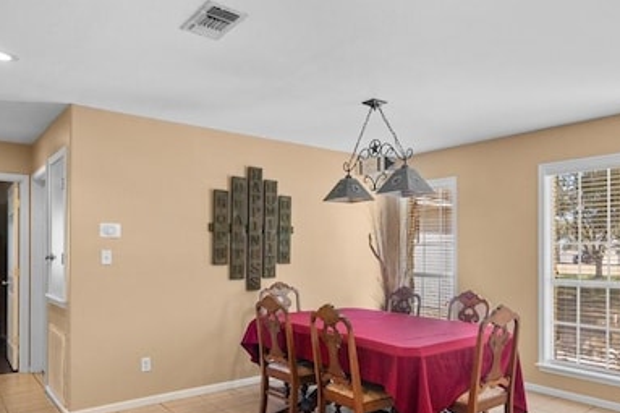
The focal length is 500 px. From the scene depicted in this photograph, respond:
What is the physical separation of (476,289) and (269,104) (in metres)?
2.83

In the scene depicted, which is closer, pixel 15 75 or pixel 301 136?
pixel 15 75

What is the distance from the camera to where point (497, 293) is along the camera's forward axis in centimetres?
485

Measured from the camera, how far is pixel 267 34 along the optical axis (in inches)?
108

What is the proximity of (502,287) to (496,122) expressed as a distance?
1.64 m

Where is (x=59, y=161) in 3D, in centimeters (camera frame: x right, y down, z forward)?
(-214, -38, 458)

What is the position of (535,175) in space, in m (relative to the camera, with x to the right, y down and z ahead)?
(2.14, -0.29, 4.60)

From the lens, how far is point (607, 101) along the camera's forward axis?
368 centimetres

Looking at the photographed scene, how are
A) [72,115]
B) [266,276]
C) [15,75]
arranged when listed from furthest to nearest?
[266,276] → [72,115] → [15,75]

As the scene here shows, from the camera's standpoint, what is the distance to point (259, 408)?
4.00 metres

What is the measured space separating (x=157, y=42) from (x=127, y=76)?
2.24ft

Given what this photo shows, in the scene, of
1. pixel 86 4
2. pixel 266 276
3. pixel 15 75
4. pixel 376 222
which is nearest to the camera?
pixel 86 4

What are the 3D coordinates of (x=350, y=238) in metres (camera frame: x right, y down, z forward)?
(0.49, 0.39, 5.86)

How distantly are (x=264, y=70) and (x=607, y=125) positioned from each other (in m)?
2.92

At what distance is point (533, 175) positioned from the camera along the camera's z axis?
4.61 meters

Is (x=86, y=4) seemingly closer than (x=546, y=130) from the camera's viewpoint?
Yes

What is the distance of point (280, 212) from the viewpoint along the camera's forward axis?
17.2 feet

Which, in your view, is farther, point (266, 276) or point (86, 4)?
point (266, 276)

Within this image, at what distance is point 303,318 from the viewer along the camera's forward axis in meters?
3.83

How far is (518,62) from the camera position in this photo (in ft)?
9.82

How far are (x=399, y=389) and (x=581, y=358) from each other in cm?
243

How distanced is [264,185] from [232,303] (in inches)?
48.1

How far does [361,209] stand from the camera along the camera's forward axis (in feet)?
19.6
